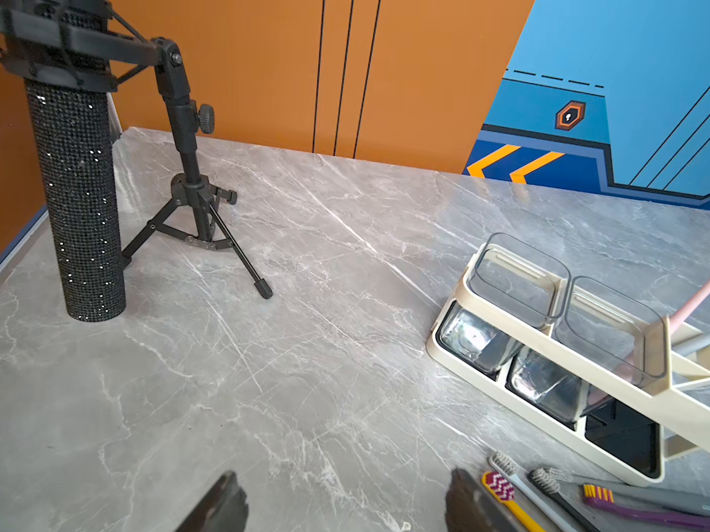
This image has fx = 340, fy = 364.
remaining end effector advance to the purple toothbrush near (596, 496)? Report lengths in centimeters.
About 12.5 centimetres, forward only.
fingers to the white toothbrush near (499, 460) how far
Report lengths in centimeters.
The white toothbrush near (499, 460) is 25.0 centimetres away.
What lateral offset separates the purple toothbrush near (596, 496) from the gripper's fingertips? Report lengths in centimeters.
21.5 centimetres right or so.
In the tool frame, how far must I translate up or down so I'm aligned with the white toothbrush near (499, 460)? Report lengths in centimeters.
Move 16.1 centimetres down.
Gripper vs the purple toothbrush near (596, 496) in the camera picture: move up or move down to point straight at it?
Down.
